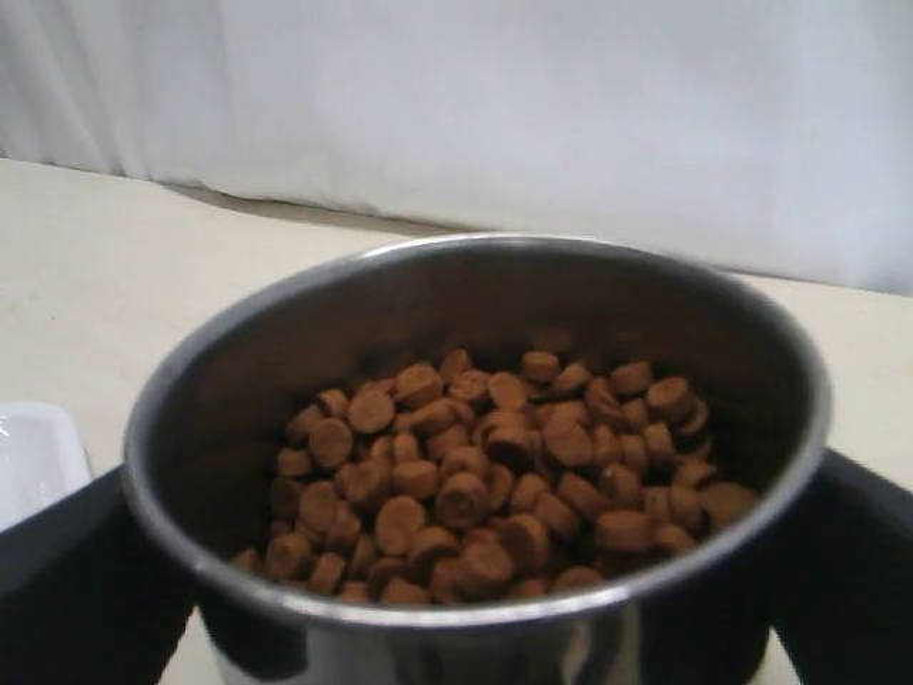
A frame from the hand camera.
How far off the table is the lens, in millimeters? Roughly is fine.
Roughly 123 millimetres

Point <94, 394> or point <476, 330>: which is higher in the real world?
Point <476, 330>

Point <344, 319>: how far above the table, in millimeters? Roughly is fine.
Roughly 67 millimetres

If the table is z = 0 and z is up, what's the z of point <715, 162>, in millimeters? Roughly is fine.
Roughly 45 millimetres

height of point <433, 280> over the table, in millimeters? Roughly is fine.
Roughly 71 millimetres

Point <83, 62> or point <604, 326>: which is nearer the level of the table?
Point <604, 326>

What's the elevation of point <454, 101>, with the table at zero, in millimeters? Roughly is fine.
Roughly 68 millimetres

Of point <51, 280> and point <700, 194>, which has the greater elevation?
Point <700, 194>

